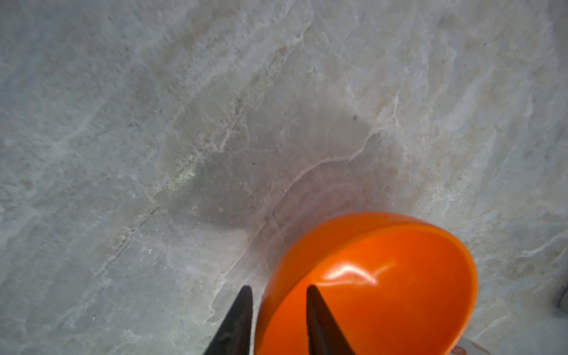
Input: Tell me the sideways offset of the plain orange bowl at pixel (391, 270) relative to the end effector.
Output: Right: 71 millimeters.
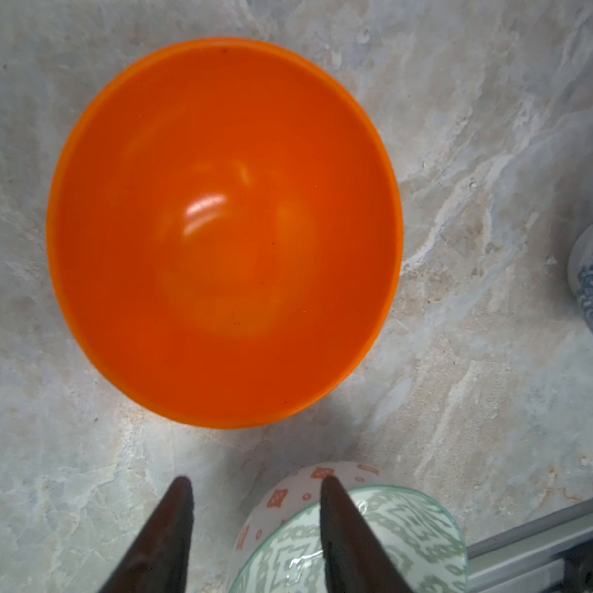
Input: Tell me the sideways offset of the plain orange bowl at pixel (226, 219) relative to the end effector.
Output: Left: 12 millimeters.
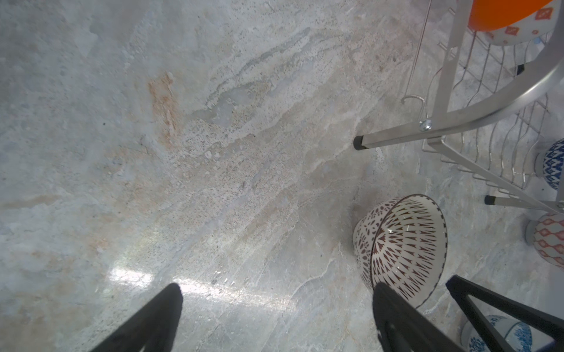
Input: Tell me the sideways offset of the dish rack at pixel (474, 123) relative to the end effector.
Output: Right: 136 millimeters.
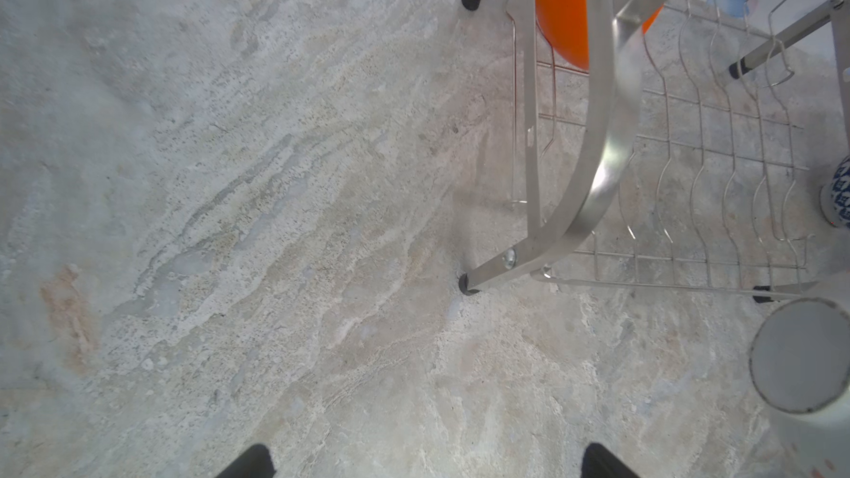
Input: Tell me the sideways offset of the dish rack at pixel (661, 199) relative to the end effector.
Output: Right: 226 millimeters.
